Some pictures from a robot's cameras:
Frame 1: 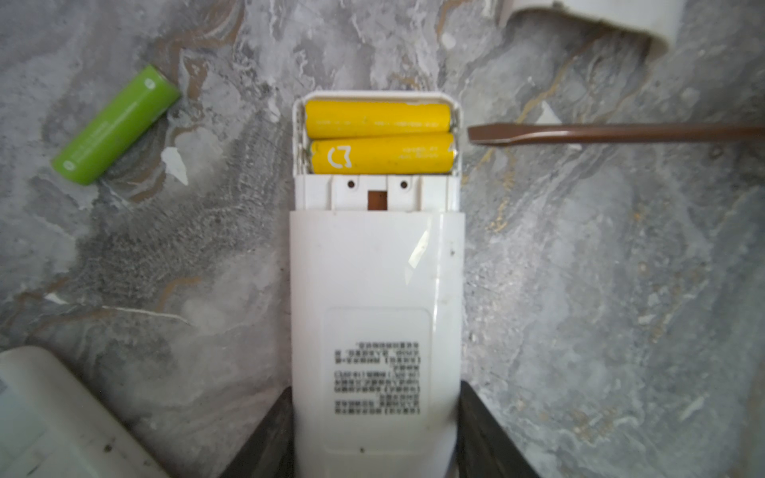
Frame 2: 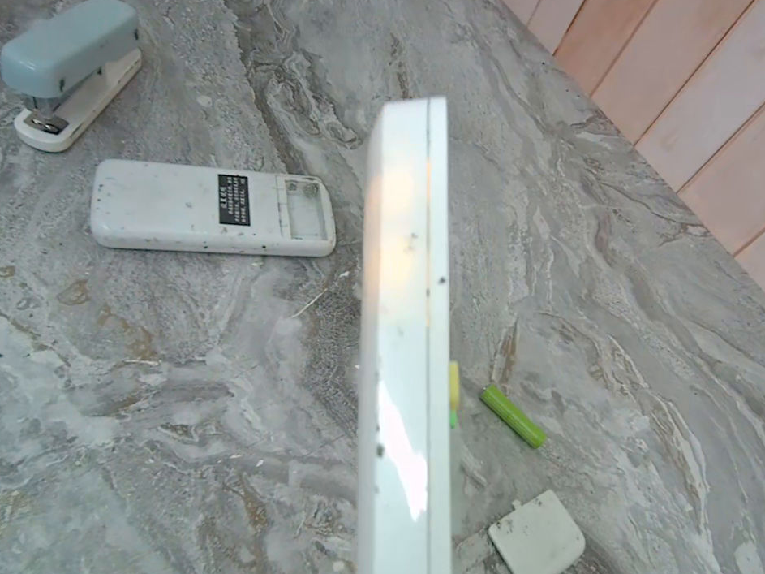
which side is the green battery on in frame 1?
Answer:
left
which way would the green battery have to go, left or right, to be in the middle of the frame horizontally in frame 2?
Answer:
left
